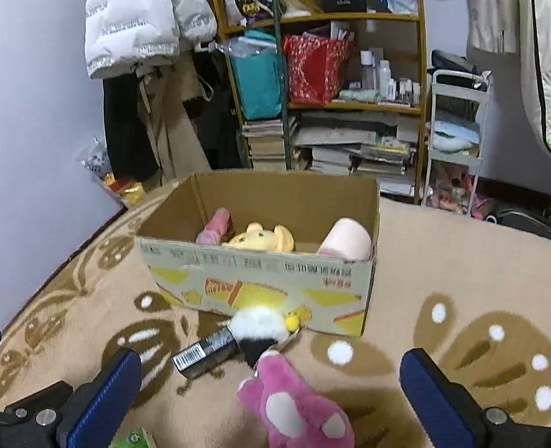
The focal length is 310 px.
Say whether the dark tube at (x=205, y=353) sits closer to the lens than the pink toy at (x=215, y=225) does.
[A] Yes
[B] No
[A]
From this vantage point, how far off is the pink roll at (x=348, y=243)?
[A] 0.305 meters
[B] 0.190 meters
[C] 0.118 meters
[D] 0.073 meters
[A]
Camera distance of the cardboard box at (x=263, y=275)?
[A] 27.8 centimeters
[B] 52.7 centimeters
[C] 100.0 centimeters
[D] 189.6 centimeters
[A]
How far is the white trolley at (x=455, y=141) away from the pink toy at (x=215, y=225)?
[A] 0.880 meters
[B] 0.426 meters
[A]
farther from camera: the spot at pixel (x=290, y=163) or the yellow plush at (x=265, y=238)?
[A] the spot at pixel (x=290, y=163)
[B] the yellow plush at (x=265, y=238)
[A]
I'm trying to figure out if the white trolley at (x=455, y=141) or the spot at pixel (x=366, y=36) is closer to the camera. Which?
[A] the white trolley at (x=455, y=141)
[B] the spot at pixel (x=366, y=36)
[A]
